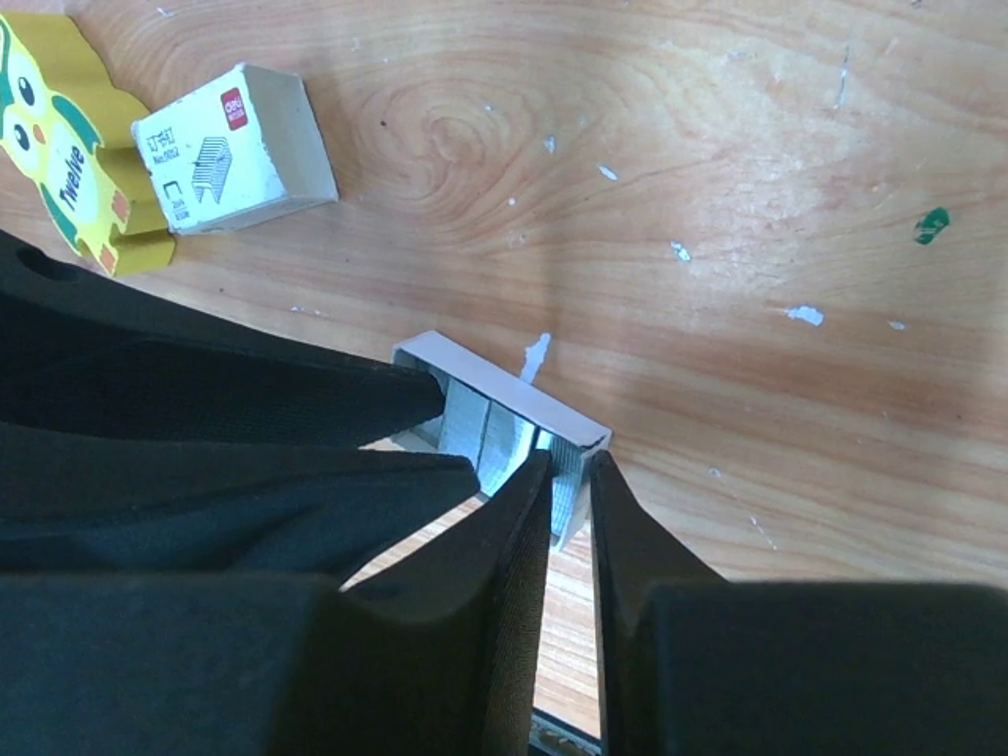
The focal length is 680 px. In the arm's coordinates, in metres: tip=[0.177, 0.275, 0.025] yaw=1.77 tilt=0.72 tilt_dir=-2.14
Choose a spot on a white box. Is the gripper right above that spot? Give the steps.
White box: pixel (230, 148)
Where the gripper would land: (598, 442)
Offset right in the picture: about -0.093 m
Offset up in the picture: about 0.064 m
Picture right, in the arm's axes = (cos(yaw), sin(yaw)) = (cos(1.77), sin(1.77)) = (-0.198, 0.980)
Picture up, in the arm's axes = (-sin(yaw), cos(yaw)) = (-0.980, -0.198)
Move = offset right * picture right + offset up * picture up = -0.093 * (-0.198, 0.980) + 0.064 * (-0.980, -0.198) = (-0.044, -0.104) m
Goal = tip + move = (0.177, 0.275) + (-0.044, -0.104) = (0.133, 0.171) m
Length of the move = sqrt((-0.044)^2 + (-0.104)^2) = 0.113 m
Lined up (within 0.02 m)? 0.113 >= 0.02, so no
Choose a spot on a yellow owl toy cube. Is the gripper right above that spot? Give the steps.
Yellow owl toy cube: pixel (63, 117)
Where the gripper would land: (598, 442)
Offset right in the picture: about -0.169 m
Offset up in the picture: about 0.070 m
Picture right, in the arm's axes = (cos(yaw), sin(yaw)) = (cos(1.77), sin(1.77)) = (-0.198, 0.980)
Picture up, in the arm's axes = (-sin(yaw), cos(yaw)) = (-0.980, -0.198)
Move = offset right * picture right + offset up * picture up = -0.169 * (-0.198, 0.980) + 0.070 * (-0.980, -0.198) = (-0.035, -0.179) m
Goal = tip + move = (0.177, 0.275) + (-0.035, -0.179) = (0.142, 0.096) m
Length of the move = sqrt((-0.035)^2 + (-0.179)^2) = 0.182 m
Lined up (within 0.02 m)? 0.182 >= 0.02, so no
